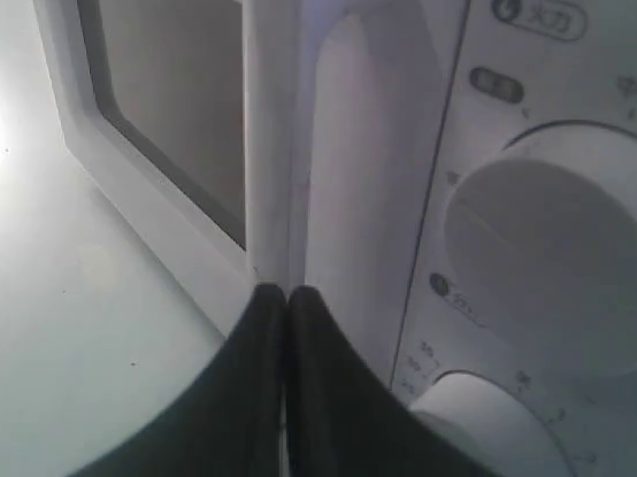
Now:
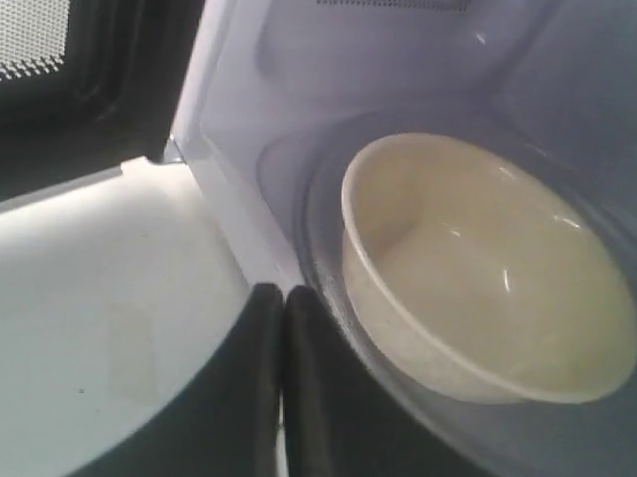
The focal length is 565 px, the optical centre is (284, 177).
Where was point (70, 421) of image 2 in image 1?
[54, 295]
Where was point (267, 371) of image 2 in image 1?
on the gripper
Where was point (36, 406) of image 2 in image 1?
[32, 292]
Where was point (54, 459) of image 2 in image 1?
[46, 313]
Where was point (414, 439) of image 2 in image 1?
on the gripper
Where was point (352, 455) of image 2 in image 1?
on the gripper
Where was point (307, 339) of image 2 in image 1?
on the gripper
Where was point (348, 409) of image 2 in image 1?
on the gripper
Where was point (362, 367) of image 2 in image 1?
on the gripper
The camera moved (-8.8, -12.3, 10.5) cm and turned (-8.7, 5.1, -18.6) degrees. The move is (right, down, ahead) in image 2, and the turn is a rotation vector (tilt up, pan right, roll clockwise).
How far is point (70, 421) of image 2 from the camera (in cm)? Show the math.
Match in image 1: (54, 295)
Lens distortion: small
Corrected for the turn = (54, 295) rotated by (8.7, -5.1, 18.6) degrees = (-17, 122)
Parallax in y = 122 - 421 = -299 px
Pixels from centre = 122 - 177 = -55 px
Depth = (focal length · move down - pixels from centre · move ahead) / parallax = (565 · (-12.3) - (-55) · 10.5) / (-299) = (-6949.5 - (-577.5)) / (-299) = -6372 / (-299) = 21.3 cm
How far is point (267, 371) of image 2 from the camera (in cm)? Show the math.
Match in image 1: it moves with the camera, so can't triangulate
Depth ≈ 8.2 cm
